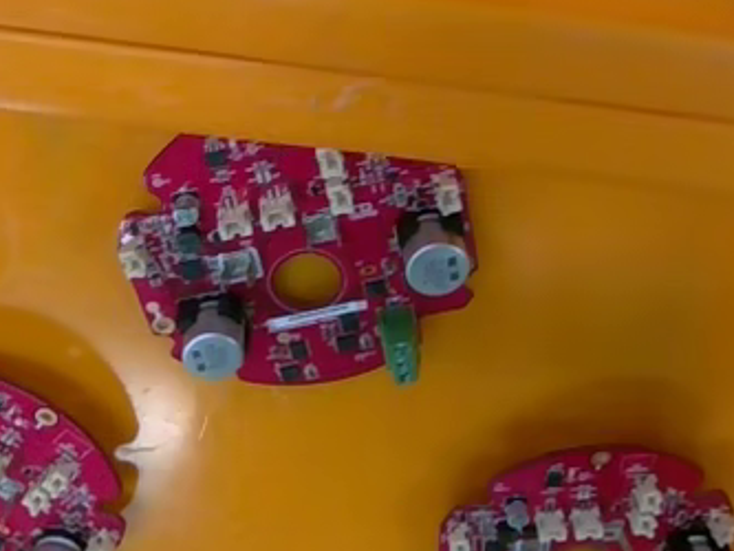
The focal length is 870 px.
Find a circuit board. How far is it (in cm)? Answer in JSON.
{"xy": [613, 519], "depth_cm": 26.5}
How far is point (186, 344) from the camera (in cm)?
22.3
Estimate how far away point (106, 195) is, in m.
0.231
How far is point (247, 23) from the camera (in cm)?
15.1
